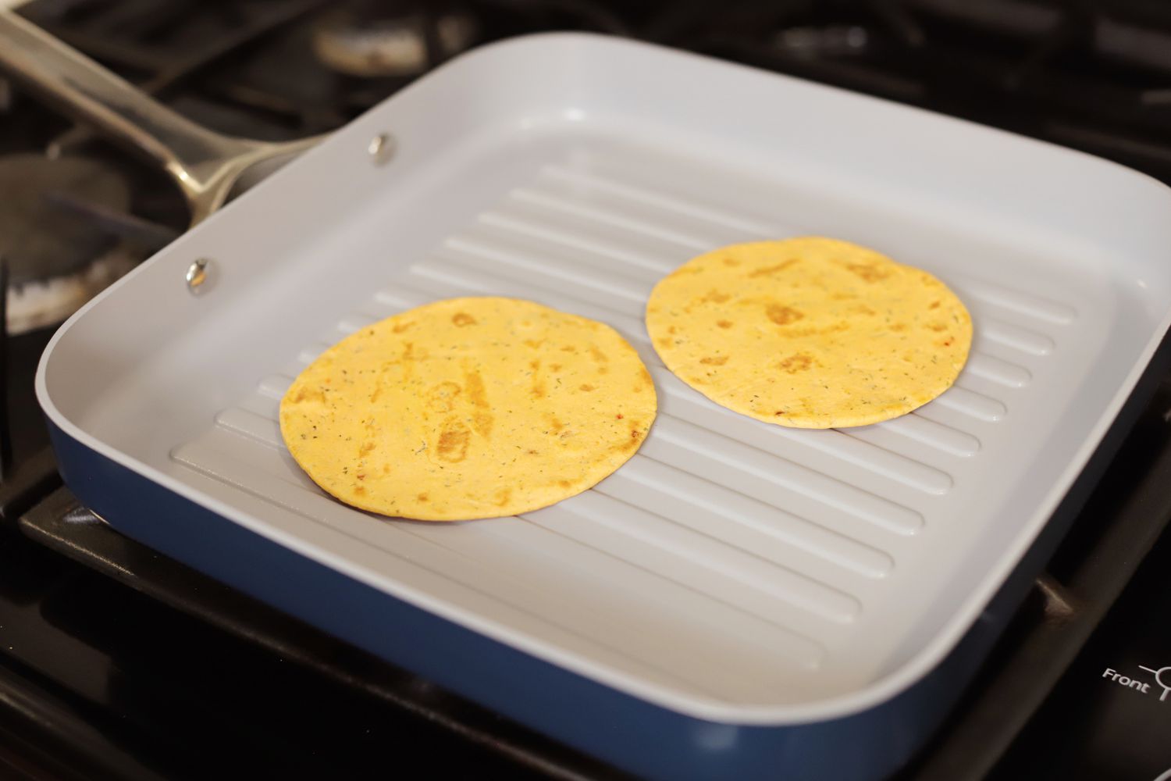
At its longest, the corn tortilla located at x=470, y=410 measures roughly 0.12 meters.
